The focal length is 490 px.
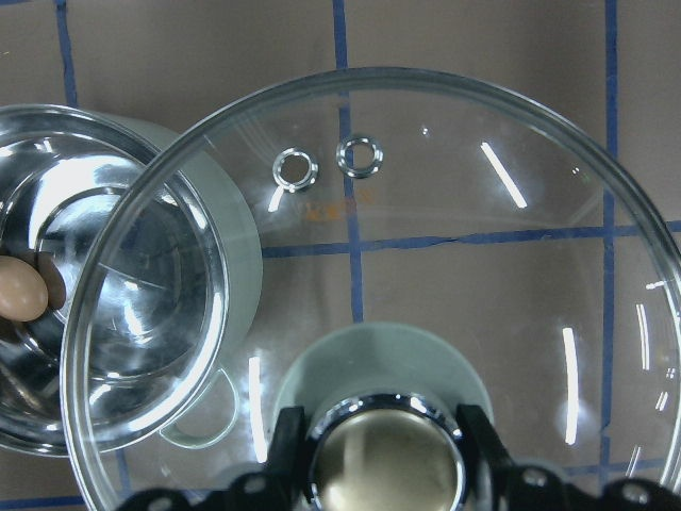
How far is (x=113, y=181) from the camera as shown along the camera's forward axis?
1.299 ft

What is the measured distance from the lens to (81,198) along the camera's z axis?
0.403 meters

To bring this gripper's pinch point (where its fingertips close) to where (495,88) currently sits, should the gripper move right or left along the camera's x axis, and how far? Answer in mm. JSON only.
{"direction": "right", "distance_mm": 48}

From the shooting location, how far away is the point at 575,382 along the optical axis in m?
0.470

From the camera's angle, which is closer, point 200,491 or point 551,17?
point 200,491

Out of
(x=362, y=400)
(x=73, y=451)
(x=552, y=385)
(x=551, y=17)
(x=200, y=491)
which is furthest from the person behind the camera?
(x=552, y=385)

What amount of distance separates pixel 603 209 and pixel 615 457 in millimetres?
244

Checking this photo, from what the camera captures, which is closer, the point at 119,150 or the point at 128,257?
the point at 119,150

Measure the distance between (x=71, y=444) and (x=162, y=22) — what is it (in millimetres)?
366

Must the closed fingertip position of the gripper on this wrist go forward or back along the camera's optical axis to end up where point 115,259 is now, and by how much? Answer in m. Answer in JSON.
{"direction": "forward", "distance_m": 0.049}

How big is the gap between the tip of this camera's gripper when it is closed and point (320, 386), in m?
0.027

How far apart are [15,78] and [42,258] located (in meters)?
0.166

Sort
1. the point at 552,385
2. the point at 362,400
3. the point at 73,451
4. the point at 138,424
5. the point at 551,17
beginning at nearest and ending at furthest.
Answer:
1. the point at 362,400
2. the point at 73,451
3. the point at 138,424
4. the point at 551,17
5. the point at 552,385

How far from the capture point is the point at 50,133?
1.079ft

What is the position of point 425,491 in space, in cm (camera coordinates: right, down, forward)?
(2.0, 6.2, 12.8)

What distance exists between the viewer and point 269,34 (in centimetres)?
43.0

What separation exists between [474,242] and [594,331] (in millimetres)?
144

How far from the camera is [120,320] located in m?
0.413

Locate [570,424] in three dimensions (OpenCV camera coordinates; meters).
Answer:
(0.217, 0.167, 0.475)

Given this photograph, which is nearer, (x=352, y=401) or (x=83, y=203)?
(x=352, y=401)

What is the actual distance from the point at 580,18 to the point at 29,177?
479 millimetres

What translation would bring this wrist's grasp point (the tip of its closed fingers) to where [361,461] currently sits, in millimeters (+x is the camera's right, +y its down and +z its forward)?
(-7, -5, -30)

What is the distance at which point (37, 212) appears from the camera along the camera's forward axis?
1.330ft

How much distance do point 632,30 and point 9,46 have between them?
1.801 ft

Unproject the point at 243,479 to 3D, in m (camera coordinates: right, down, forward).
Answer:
(-0.024, 0.052, 0.111)

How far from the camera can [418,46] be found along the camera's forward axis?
16.93 inches

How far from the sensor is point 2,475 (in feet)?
1.586
